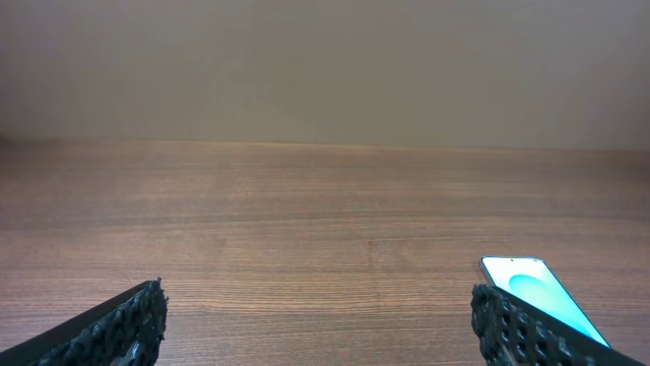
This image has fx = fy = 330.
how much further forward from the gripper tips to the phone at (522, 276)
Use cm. ~19.4 centimeters
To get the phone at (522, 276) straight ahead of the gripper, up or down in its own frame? down
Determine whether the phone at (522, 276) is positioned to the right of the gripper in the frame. yes
